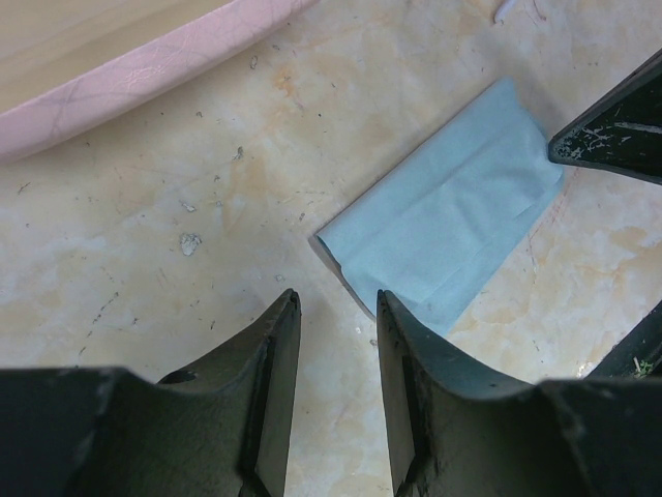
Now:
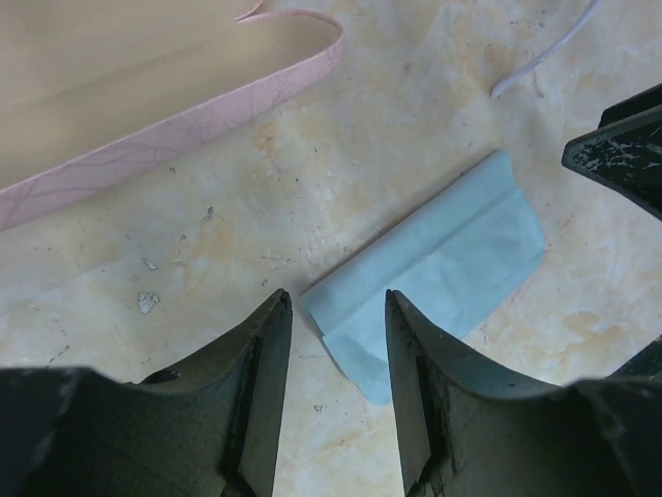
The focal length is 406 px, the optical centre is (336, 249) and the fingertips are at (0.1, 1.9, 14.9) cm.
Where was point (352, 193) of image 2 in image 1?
[374, 123]
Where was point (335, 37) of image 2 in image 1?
out of view
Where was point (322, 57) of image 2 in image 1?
out of view
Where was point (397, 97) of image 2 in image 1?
[404, 31]
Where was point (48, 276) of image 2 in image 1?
[91, 225]
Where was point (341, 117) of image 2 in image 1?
[353, 53]
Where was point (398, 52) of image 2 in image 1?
out of view
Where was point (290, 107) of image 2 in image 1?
[302, 47]
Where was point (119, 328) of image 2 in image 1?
[165, 272]
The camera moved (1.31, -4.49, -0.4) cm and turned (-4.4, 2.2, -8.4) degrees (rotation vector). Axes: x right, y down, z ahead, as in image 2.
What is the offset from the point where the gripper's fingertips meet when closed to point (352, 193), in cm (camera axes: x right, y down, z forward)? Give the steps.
Match in image 1: (374, 123)
Lens distortion: small
With the camera's turn undone = (374, 123) rotated by (4.4, -2.2, 8.4) degrees = (380, 95)
Shift in y = 95 - 193 = -98 px
Pixels from centre = 95 - 249 = -154 px
Depth = (focal length * move down - pixels from centre * move ahead) / shift = (406 * (-4.49) - (-154) * (-0.4)) / (-98) = (-1822.94 - 61.6) / (-98) = -1884.54 / (-98) = 19.2 cm
Right of the camera = (x - centre x) * depth / focal length = (352 - 336) * 19.2 / 406 = 0.8 cm
Down from the camera = (y - centre y) * depth / focal length = (193 - 249) * 19.2 / 406 = -2.6 cm
From the fingertips = (right, down, depth) - fingertips = (0.8, -2.6, 19.2) - (0.1, 1.9, 14.9) = (0.7, -4.5, 4.3) cm
Is that point where the fingertips would close? no
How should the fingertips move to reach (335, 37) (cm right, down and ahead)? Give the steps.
Match in image 1: out of view, so can't triangulate
Depth: about 14.0 cm
Right of the camera = (x - centre x) * depth / focal length = (335 - 336) * 14.0 / 406 = 0.0 cm
Down from the camera = (y - centre y) * depth / focal length = (37 - 249) * 14.0 / 406 = -7.3 cm
From the fingertips = (right, down, depth) - fingertips = (0.0, -7.3, 14.0) - (0.1, 1.9, 14.9) = (-0.1, -9.2, -0.9) cm
Is that point where the fingertips would close? no
